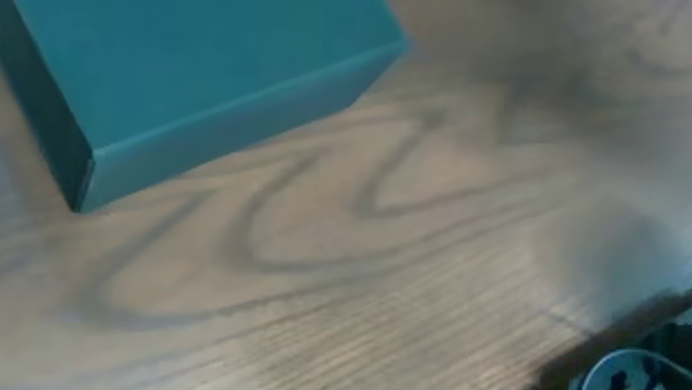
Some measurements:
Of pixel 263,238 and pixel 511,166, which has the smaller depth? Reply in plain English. Out of pixel 263,238 and pixel 511,166, closest to the camera is pixel 263,238.
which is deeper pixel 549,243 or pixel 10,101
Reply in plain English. From the camera's viewpoint, the farther of pixel 549,243 and pixel 10,101 is pixel 549,243.
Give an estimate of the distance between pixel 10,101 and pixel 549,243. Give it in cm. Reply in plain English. The actual distance between pixel 10,101 and pixel 549,243 is close to 38.1 centimetres.
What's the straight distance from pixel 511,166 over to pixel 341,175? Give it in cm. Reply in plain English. Straight-line distance, pixel 511,166 to pixel 341,175: 14.1 centimetres.
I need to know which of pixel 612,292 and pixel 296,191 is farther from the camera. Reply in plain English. Of pixel 612,292 and pixel 296,191, the camera is farther from pixel 612,292.
